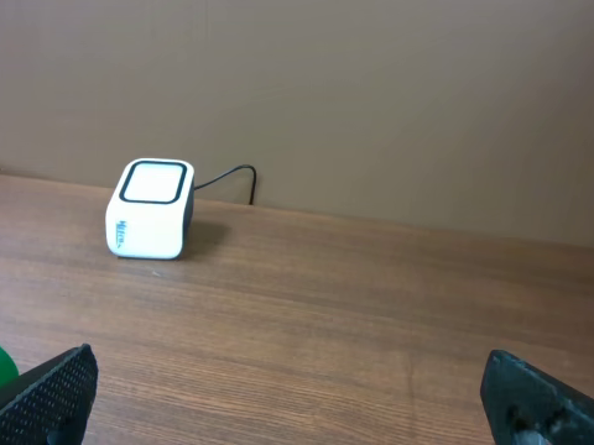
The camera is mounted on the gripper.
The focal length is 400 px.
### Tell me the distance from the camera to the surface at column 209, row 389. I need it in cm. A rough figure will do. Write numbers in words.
thirty-two centimetres

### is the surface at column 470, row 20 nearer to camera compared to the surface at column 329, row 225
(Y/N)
Y

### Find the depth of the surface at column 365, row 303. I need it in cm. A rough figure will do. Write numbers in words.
forty-four centimetres

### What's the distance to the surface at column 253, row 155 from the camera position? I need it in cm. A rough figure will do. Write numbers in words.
sixty-two centimetres

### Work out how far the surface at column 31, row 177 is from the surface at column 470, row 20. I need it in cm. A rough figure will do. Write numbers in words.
seventy-three centimetres

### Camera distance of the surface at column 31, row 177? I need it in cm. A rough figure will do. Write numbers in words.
sixty-eight centimetres

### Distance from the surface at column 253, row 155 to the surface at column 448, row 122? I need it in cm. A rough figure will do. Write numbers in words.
twenty-nine centimetres

